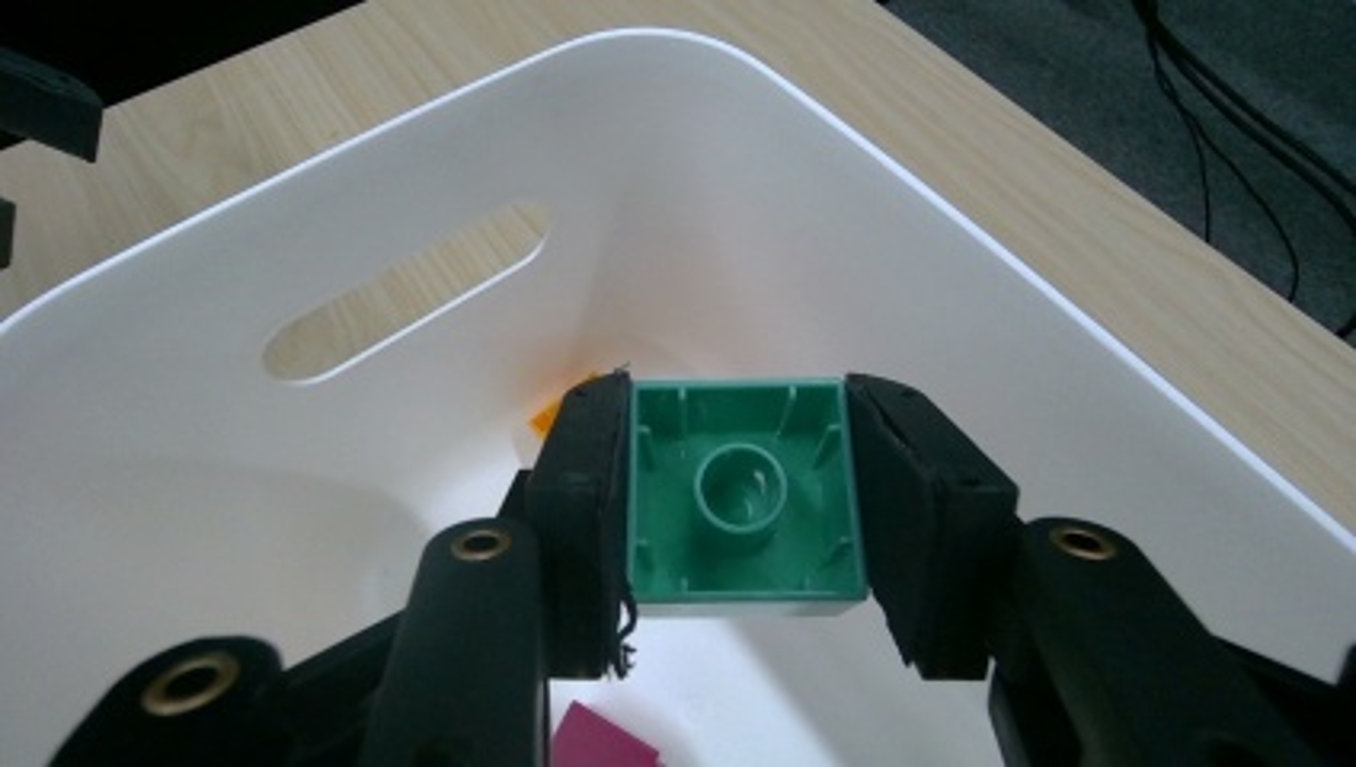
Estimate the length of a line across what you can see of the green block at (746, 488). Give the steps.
Actual span ≈ 3.1 cm
Opposite edges: (746, 381), (746, 612)
Span in the image = 612 - 381 = 231 px
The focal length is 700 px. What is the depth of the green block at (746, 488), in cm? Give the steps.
Depth = focal length · actual span / span in the image = 700 · 3.1 / 231 = 9.4 cm
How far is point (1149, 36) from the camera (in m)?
1.305
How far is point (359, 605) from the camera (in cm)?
23.7
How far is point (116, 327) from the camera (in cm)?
13.9
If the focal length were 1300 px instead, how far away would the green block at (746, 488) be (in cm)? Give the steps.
Depth = focal length · actual span / span in the image = 1300 · 3.1 / 231 = 17.4 cm
